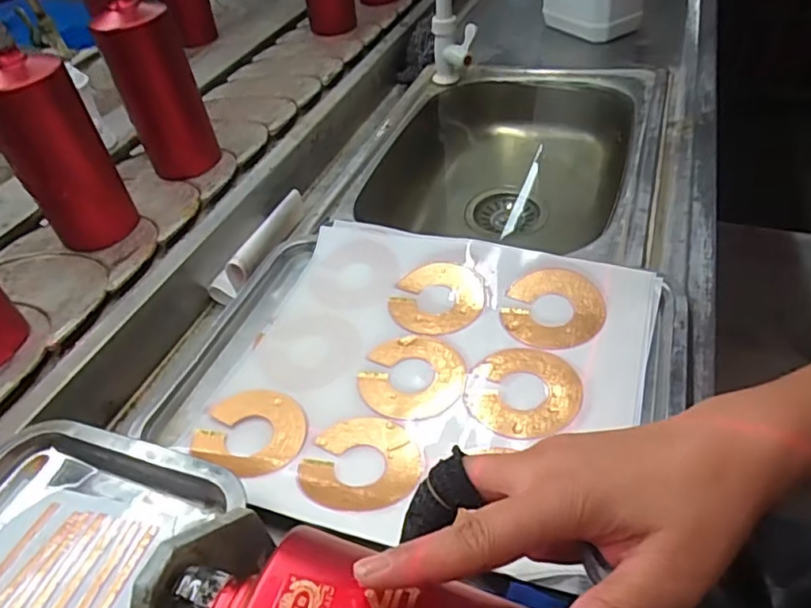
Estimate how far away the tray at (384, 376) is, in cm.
46.9
